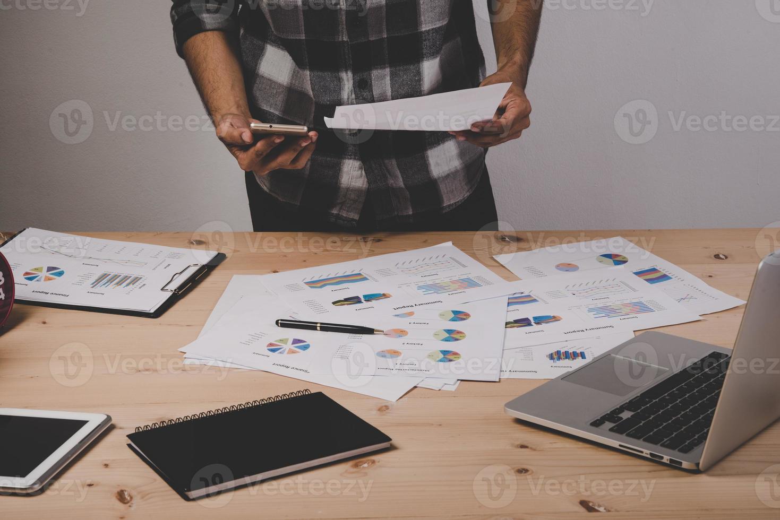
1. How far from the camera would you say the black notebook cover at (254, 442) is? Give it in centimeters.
103.9 centimeters
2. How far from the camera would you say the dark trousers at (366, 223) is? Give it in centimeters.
173.8 centimeters
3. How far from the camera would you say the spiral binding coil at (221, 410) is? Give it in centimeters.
109.7 centimeters
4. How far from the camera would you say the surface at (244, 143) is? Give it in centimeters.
143.9 centimeters
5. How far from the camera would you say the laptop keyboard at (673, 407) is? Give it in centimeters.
106.8 centimeters
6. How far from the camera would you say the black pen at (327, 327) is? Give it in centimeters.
127.9 centimeters
